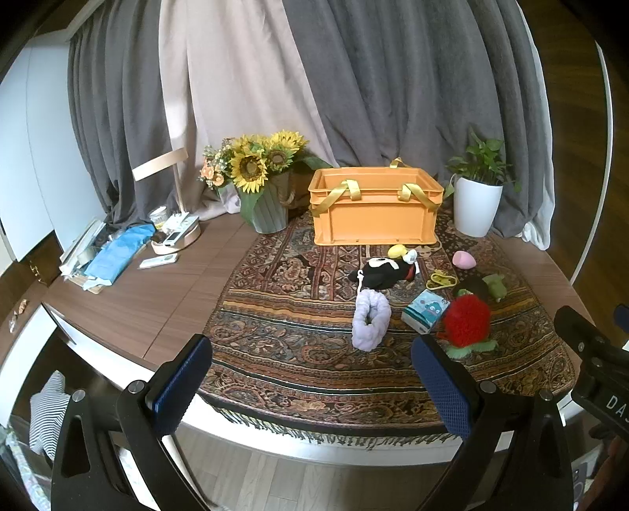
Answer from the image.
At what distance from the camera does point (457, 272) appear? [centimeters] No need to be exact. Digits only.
44
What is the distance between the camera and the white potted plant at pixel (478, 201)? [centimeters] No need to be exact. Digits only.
47
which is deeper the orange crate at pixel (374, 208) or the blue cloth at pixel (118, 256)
blue cloth
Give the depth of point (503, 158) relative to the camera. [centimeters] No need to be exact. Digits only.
45
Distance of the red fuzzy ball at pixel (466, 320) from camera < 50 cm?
yes
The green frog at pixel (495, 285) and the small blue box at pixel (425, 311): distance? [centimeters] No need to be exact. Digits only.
17
